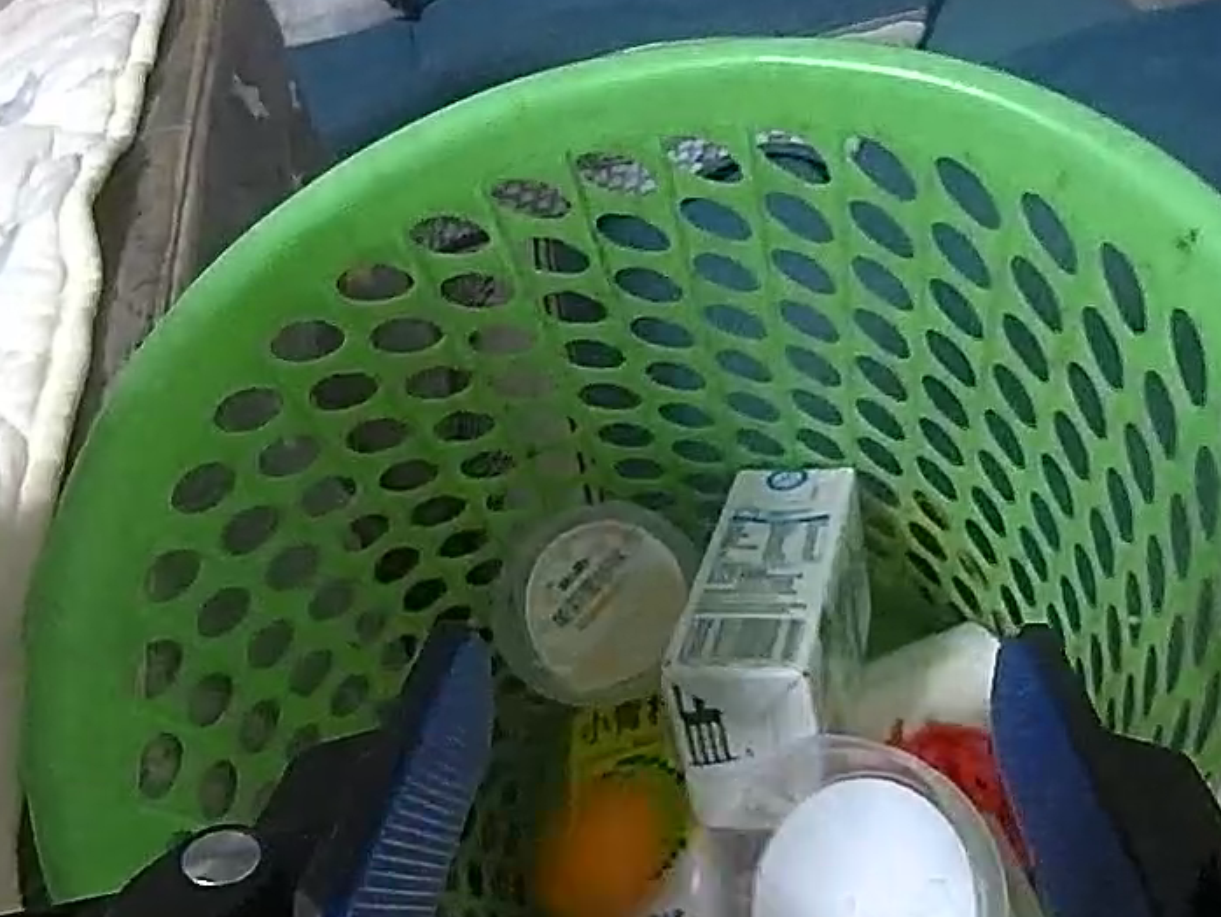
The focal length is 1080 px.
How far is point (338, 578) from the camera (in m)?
0.283
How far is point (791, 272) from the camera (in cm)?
30.3
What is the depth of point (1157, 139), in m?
0.663
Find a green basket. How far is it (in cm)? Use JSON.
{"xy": [732, 76], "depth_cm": 26.0}
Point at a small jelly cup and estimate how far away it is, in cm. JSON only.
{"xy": [592, 601], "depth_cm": 34.5}
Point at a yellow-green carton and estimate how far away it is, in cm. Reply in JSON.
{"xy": [618, 854], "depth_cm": 30.0}
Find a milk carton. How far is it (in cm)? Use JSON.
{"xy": [767, 627], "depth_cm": 28.8}
